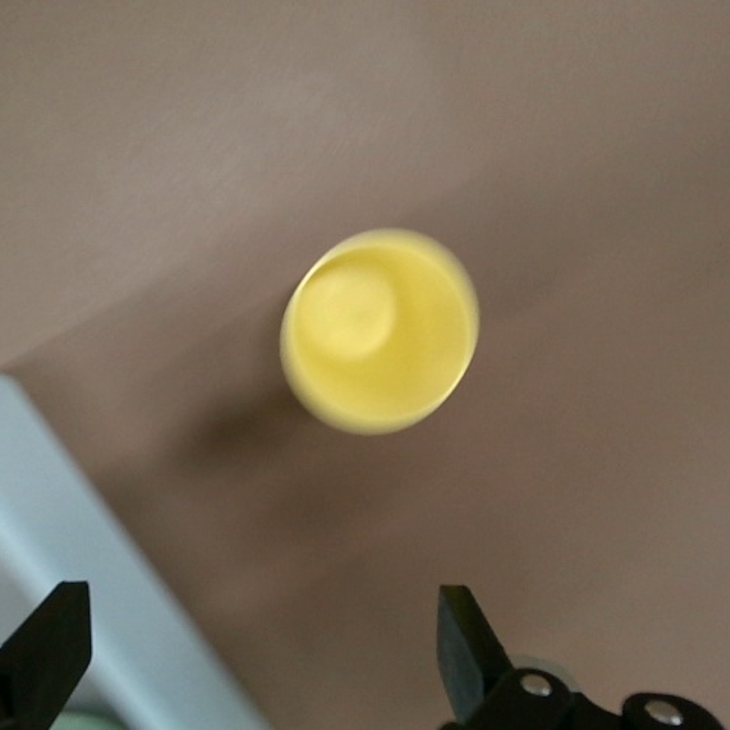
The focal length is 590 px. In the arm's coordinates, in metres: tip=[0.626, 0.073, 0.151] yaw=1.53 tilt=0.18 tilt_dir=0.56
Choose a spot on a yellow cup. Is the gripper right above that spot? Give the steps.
Yellow cup: pixel (379, 333)
Where the gripper would land: (255, 419)
Offset right in the picture: about 0.067 m
Offset up in the picture: about 0.044 m
Picture right, in the arm's axes = (cos(yaw), sin(yaw)) = (cos(1.53), sin(1.53)) = (0.041, 0.999)
Picture up, in the arm's axes = (-sin(yaw), cos(yaw)) = (-0.999, 0.041)
Move = offset right * picture right + offset up * picture up = 0.067 * (0.041, 0.999) + 0.044 * (-0.999, 0.041) = (-0.041, 0.069) m
Target = tip + move = (0.626, 0.073) + (-0.041, 0.069) = (0.585, 0.142) m
Length of the move = sqrt((-0.041)^2 + 0.069^2) = 0.080 m
Lined up (within 0.02 m)? 0.080 >= 0.02, so no
